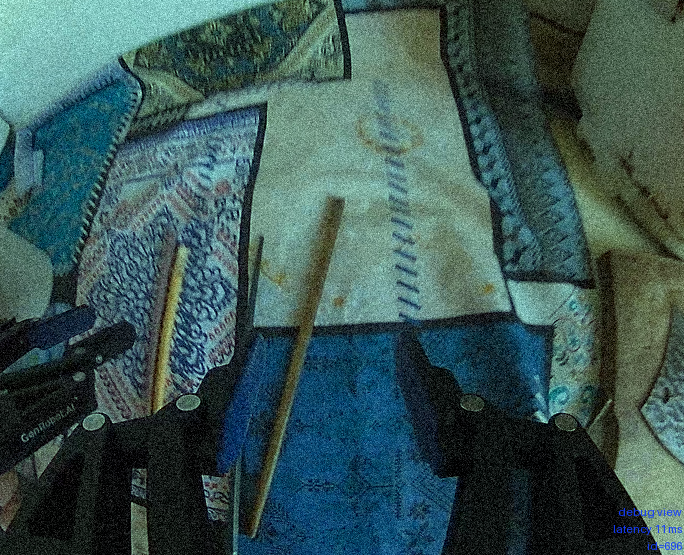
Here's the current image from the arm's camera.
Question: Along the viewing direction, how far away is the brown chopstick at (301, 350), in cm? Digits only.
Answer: 18.7

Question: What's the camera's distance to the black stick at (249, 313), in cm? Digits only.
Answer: 20.0

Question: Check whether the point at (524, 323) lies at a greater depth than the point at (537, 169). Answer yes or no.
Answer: No.

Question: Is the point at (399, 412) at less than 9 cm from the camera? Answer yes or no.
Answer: No.

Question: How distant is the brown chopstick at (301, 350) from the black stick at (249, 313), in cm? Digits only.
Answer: 4.1

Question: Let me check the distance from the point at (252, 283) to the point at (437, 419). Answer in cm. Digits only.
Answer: 15.8

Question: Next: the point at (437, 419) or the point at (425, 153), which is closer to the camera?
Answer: point at (437, 419)

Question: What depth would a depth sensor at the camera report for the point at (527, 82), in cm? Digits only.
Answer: 19.8

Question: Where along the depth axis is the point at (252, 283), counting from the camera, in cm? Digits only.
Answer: 20.5

